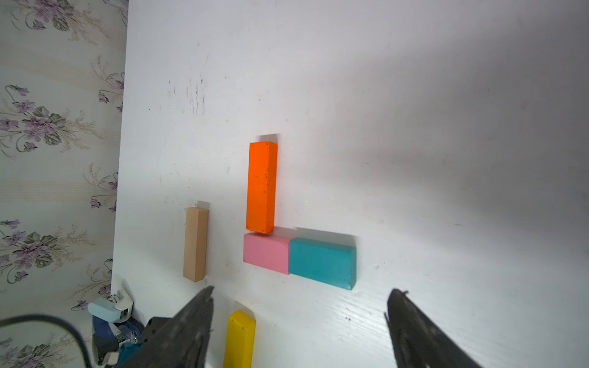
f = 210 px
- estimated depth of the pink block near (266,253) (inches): 7.8
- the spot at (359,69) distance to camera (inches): 6.7
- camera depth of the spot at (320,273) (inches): 6.7
